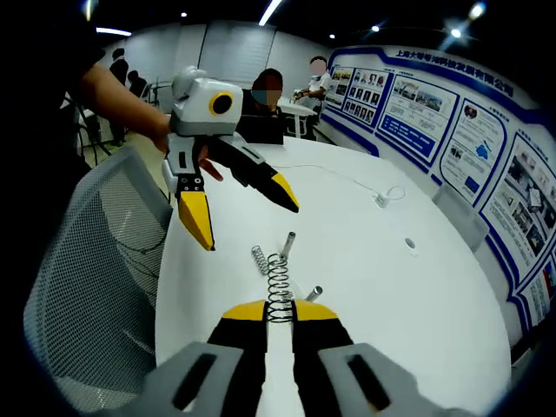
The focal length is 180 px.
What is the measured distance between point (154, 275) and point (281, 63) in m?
4.864

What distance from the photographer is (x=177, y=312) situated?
194 millimetres

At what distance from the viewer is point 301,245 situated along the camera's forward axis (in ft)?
1.123

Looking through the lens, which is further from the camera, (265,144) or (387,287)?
(265,144)

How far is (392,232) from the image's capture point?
44.8 centimetres

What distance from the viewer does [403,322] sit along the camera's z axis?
0.794ft

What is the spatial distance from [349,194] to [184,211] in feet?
1.674

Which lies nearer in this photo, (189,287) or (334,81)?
(189,287)

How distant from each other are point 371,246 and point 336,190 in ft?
0.711

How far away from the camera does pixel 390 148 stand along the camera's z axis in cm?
223.5

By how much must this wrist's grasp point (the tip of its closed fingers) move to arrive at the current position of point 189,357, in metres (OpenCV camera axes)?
(-0.037, -0.010, -0.081)

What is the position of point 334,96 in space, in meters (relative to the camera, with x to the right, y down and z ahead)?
(1.222, -2.696, 3.408)

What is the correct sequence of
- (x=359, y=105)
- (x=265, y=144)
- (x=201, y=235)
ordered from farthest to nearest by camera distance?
(x=359, y=105)
(x=265, y=144)
(x=201, y=235)

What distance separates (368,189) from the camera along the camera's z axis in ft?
2.006

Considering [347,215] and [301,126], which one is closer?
[347,215]

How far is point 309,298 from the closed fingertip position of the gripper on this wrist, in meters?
0.115

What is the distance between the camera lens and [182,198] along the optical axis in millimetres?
128

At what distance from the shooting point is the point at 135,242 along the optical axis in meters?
0.237

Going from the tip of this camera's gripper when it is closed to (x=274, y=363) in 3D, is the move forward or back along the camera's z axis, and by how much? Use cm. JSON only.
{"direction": "forward", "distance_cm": 5.0}

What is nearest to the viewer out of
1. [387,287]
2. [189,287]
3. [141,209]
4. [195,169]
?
[195,169]

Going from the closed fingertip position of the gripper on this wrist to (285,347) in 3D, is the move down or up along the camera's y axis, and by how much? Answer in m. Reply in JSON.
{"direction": "down", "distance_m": 0.113}

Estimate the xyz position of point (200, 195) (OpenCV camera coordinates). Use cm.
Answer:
(-6.7, -1.6, 13.9)

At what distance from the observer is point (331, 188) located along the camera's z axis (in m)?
0.541

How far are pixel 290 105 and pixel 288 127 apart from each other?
0.324 metres

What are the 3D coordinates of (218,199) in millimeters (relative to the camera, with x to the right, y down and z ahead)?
(-139, -34, 386)

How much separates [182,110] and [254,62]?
4674 mm

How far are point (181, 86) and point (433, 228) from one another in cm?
84.8
